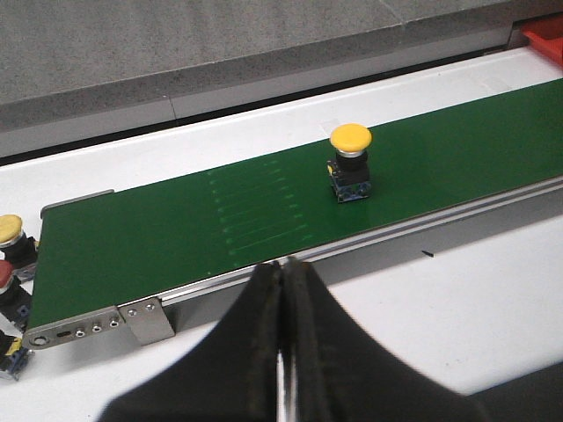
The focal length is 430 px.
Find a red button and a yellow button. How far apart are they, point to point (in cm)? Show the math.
Red button: pixel (6, 268), depth: about 40.9 cm
Yellow button: pixel (353, 136), depth: about 40.3 cm
Difference in the image plane: about 34.8 cm
Depth difference = 40.9 - 40.3 = 0.6 cm
Distance = sqrt(difference in the image plane^2 + depth difference^2) = sqrt(34.8^2 + 0.6^2) = 34.8 cm
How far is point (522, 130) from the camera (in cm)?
49.2
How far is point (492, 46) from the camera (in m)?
0.754
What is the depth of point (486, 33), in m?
0.730
